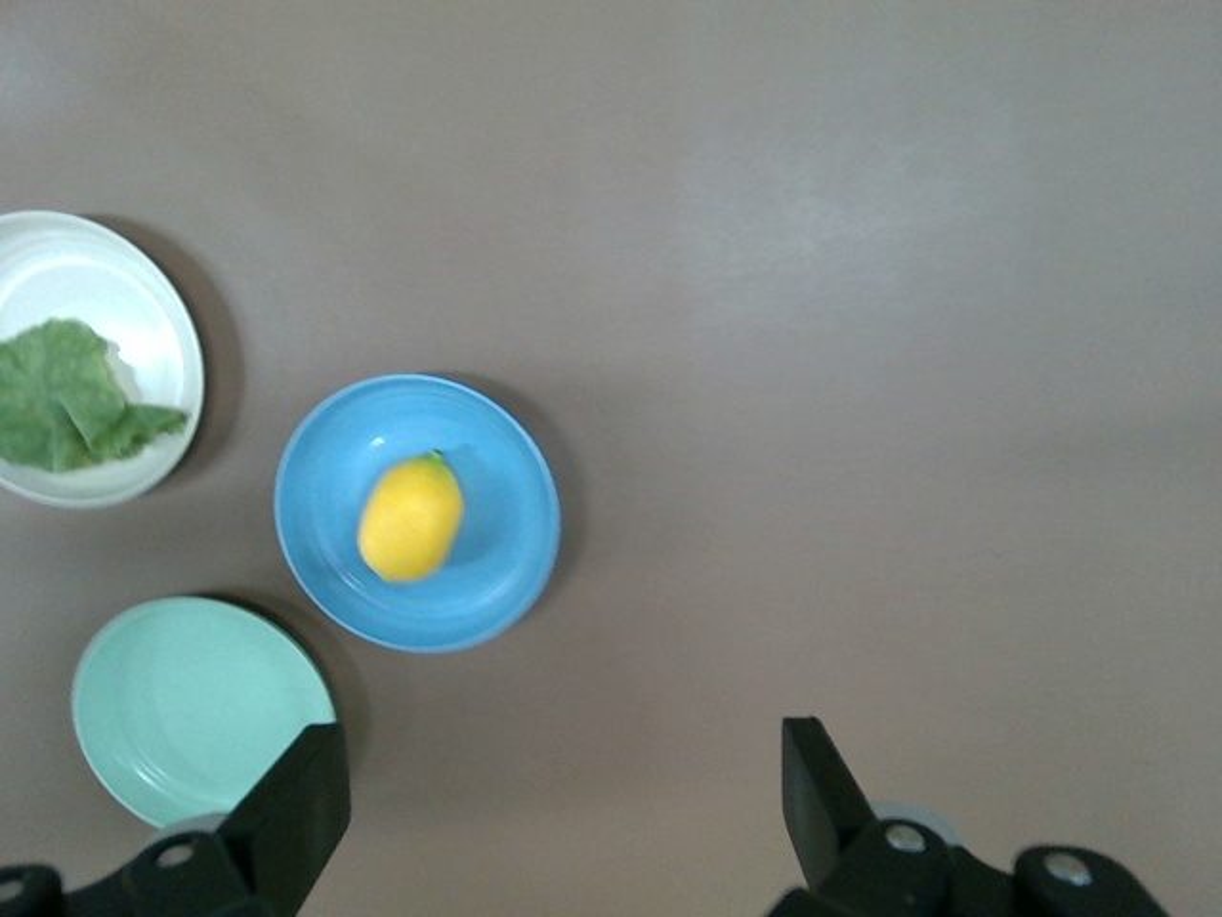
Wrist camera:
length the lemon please roughly 9.0 centimetres
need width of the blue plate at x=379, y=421 roughly 20.1 centimetres
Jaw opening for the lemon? roughly 5.9 centimetres
